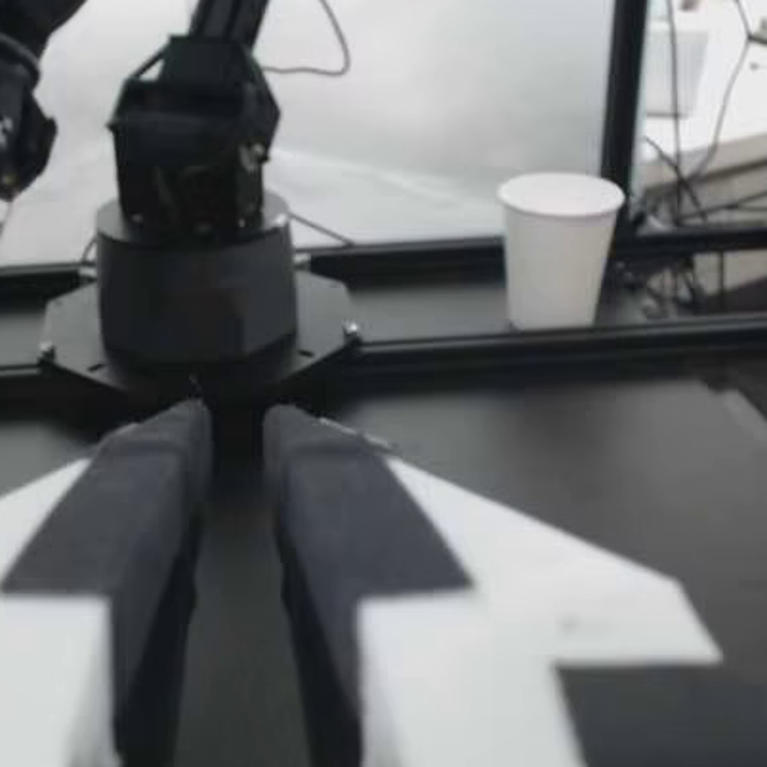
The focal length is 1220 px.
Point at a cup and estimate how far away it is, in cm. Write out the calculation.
Pixel: (559, 216)
Opposite edges: (506, 251), (607, 251)
Size in pixels = 607 − 506 = 101 px
Physical size ≈ 6.1 cm
Depth = focal length × physical size ÷ size in pixels = 1220 × 6.1 ÷ 101 = 73.7 cm
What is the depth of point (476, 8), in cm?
90.5
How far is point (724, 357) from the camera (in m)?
0.728
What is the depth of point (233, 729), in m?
0.472
